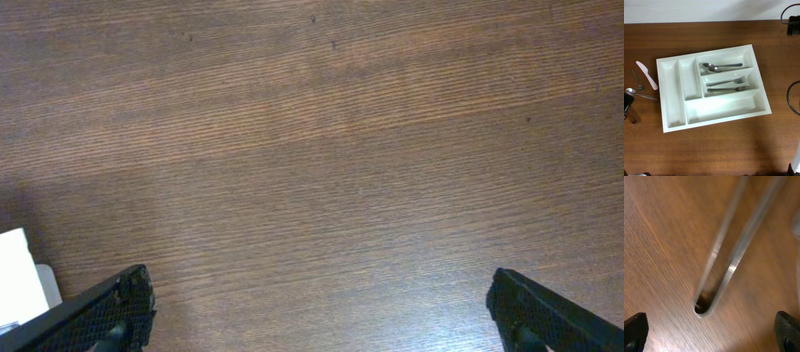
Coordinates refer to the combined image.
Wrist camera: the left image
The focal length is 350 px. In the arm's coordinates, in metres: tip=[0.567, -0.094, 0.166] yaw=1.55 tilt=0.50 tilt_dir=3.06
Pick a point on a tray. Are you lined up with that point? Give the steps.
Tray: at (5, 277)
Spot straight below the gripper: (312, 218)
Gap right in the picture: about -0.214 m
Gap up in the picture: about -0.041 m
Picture right, in the arm's axes = (cos(yaw), sin(yaw)) = (cos(1.55), sin(1.55)) = (0.021, 1.000)
Picture up, in the arm's axes = (-sin(yaw), cos(yaw)) = (-1.000, 0.021)
Move = gap right * picture right + gap up * picture up = -0.214 * (0.021, 1.000) + (-0.041) * (-1.000, 0.021) = (0.037, -0.215) m
New position = tip + move = (0.567, -0.094) + (0.037, -0.215) = (0.604, -0.309) m
Length of the move = sqrt(0.037^2 + (-0.215)^2) = 0.218 m
Lined up (within 0.02 m)? 0.218 >= 0.02, so no
